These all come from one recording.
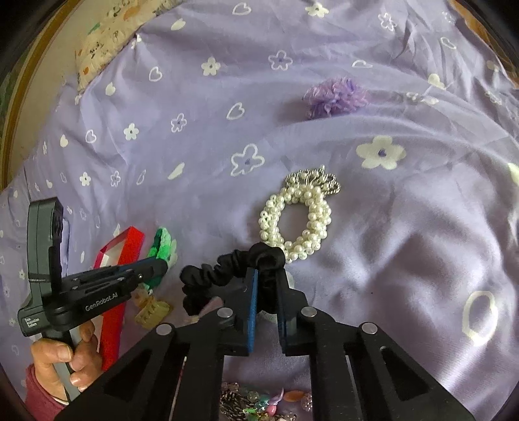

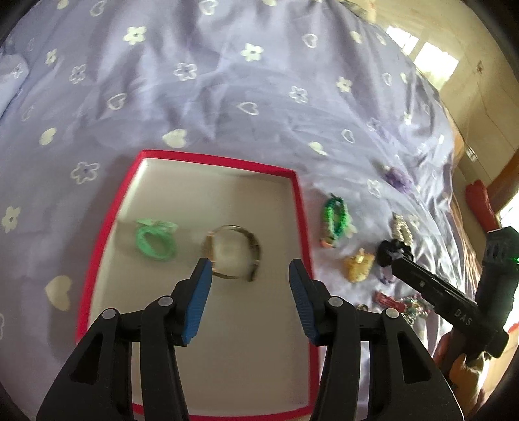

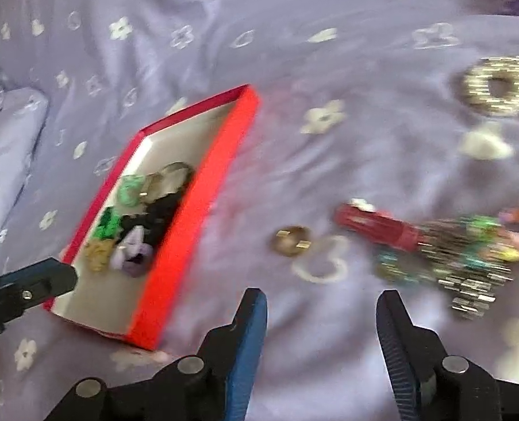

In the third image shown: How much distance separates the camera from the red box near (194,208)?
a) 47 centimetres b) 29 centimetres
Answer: b)
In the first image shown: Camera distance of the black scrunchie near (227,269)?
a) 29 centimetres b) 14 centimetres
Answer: b)
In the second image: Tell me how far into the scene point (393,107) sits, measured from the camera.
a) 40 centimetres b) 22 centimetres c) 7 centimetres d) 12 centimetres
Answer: a)
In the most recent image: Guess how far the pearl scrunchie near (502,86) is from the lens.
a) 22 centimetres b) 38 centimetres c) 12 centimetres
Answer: a)
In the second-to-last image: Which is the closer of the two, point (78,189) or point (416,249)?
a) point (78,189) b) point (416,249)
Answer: a)
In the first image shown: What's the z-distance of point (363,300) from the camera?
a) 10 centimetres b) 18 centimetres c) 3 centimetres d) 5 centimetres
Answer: a)
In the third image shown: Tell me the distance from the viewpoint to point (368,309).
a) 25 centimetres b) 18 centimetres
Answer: b)
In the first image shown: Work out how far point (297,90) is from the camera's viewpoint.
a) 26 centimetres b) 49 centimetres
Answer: a)
